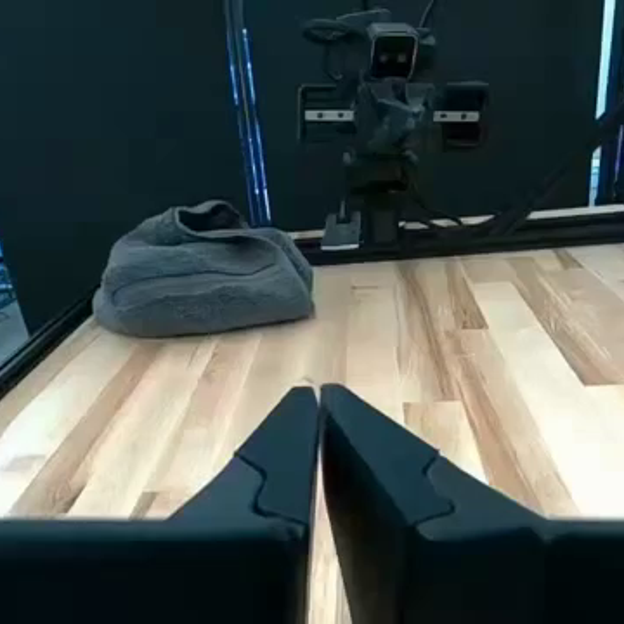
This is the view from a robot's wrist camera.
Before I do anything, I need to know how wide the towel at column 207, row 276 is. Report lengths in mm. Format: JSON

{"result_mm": 227}

